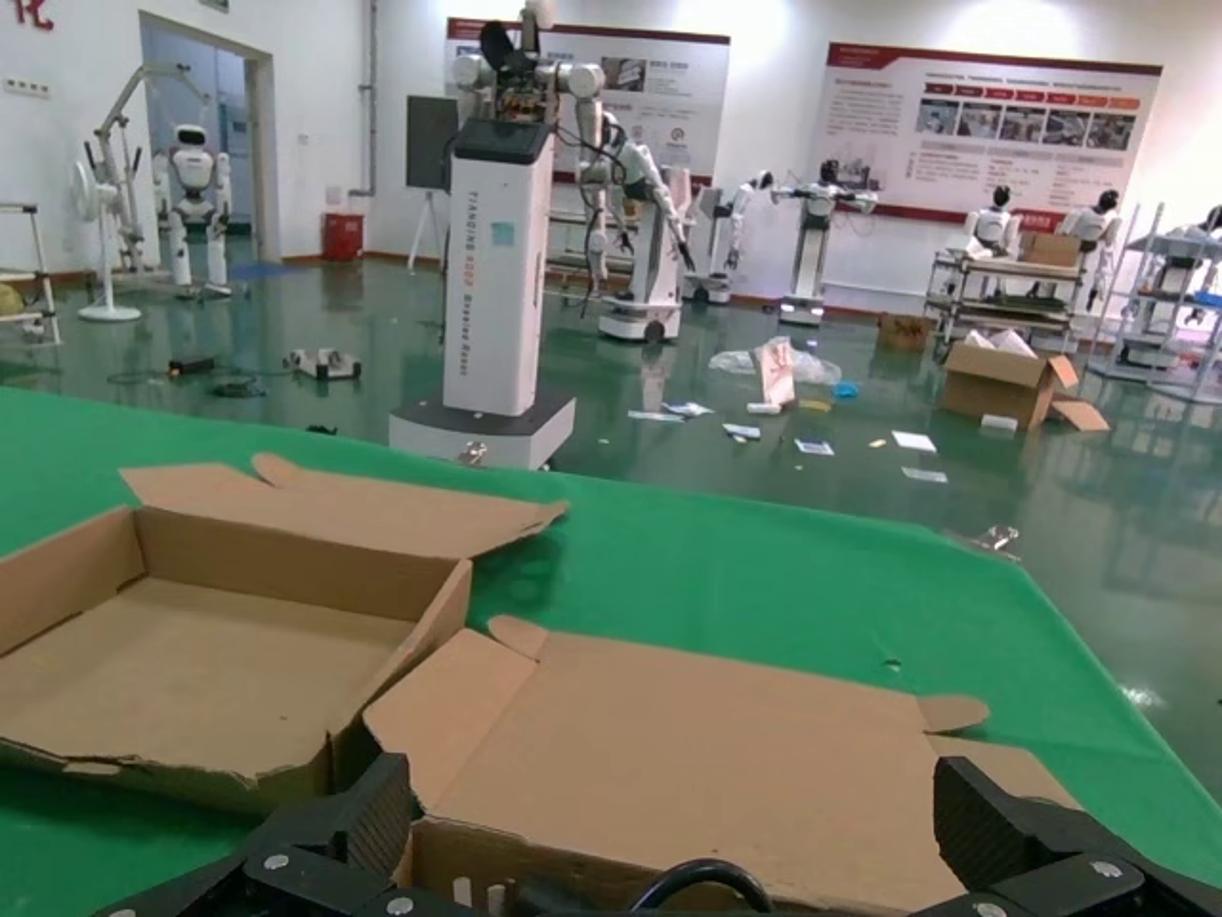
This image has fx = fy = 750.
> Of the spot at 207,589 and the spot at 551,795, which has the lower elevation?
spot at 207,589
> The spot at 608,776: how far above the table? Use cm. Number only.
3.1
